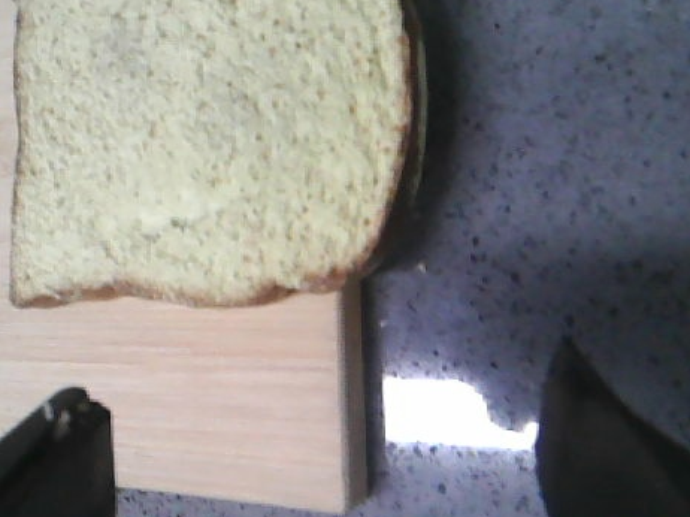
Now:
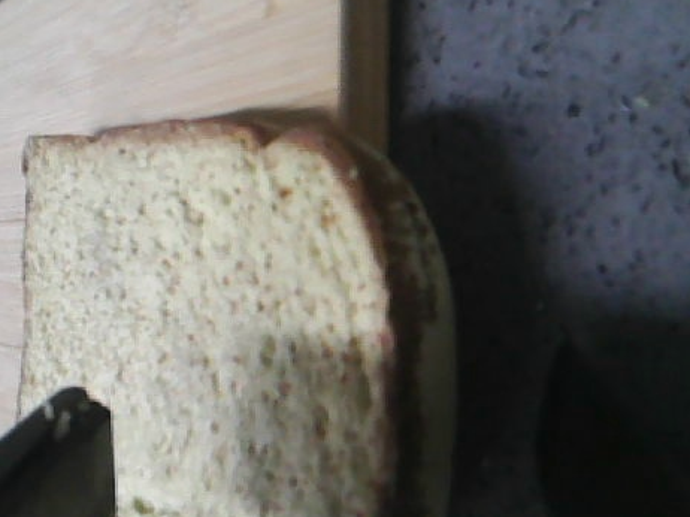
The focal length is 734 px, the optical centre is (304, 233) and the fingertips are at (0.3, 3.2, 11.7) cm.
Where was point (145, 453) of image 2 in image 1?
[188, 177]
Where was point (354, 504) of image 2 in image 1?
[382, 145]
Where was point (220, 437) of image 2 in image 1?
[264, 142]
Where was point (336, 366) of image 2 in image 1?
[363, 67]
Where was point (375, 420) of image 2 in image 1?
[396, 91]
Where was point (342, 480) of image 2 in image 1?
[372, 134]
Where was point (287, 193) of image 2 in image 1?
out of view
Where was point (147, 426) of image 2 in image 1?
[187, 159]
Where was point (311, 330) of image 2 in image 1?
[342, 50]
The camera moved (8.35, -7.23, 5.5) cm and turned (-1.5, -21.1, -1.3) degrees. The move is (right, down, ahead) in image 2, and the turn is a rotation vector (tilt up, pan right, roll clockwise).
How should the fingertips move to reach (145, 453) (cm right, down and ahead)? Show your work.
In image 1: (188, 177)
Lens distortion: small
With the camera's turn undone = (188, 177) rotated by (1.5, 21.1, 1.3) degrees = (463, 157)
Shift in x = 463 - 145 = 318 px
Pixels from centre = 463 - 304 = 159 px
Depth = (focal length × move right - pixels from centre × move ahead) / shift = (734 × 8.35 - 159 × 5.5) / 318 = (6128.9 - 874.5) / 318 = 5254.4 / 318 = 16.5 cm
Right of the camera = (x - centre x) × depth / focal length = (145 - 304) × 16.5 / 734 = -3.6 cm
Down from the camera = (y - centre y) × depth / focal length = (453 - 233) × 16.5 / 734 = 4.9 cm
Offset = (right, down, depth) - fingertips = (-3.6, 4.9, 16.5) - (0.3, 3.2, 11.7) = (-3.9, 1.7, 4.8) cm
Is that point where the fingertips would close? no
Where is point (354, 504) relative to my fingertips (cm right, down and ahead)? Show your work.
In image 1: (382, 145)
Lens distortion: small
With the camera's turn undone = (382, 145) rotated by (1.5, 21.1, 1.3) degrees = (684, 119)
Shift in y = 119 - 504 = -385 px
Pixels from centre = 119 - 233 = -114 px
Depth = (focal length × move down - pixels from centre × move ahead) / shift = (734 × (-7.23) - (-114) × 5.5) / (-385) = (-5306.82 - (-627)) / (-385) = -4679.82 / (-385) = 12.2 cm
Right of the camera = (x - centre x) × depth / focal length = (354 - 304) × 12.2 / 734 = 0.8 cm
Down from the camera = (y - centre y) × depth / focal length = (504 - 233) × 12.2 / 734 = 4.5 cm
Offset = (right, down, depth) - fingertips = (0.8, 4.5, 12.2) - (0.3, 3.2, 11.7) = (0.5, 1.3, 0.5) cm
Is that point where the fingertips would close? maybe
